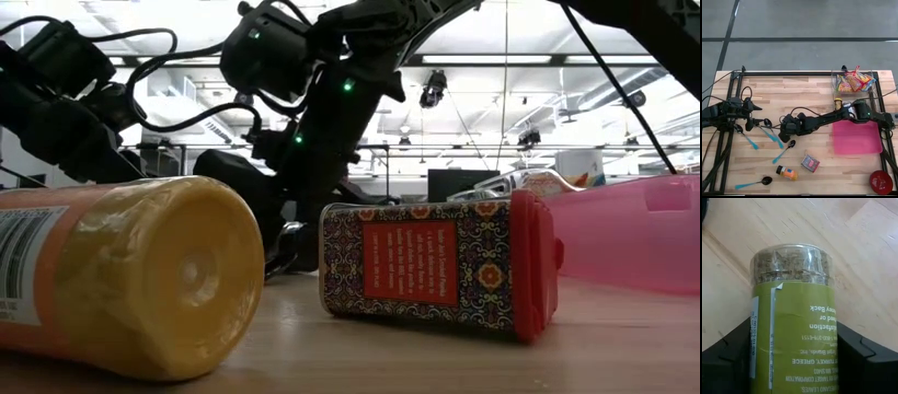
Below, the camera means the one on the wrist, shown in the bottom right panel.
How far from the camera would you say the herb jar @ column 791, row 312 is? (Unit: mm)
Approximately 70 mm
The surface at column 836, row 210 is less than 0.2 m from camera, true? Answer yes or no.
Yes
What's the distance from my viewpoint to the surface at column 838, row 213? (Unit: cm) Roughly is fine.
Approximately 14 cm
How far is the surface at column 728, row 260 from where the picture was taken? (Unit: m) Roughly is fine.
Approximately 0.12 m
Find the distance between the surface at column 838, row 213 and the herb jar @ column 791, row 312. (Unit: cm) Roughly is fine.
Approximately 10 cm
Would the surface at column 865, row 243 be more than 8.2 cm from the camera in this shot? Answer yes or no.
Yes
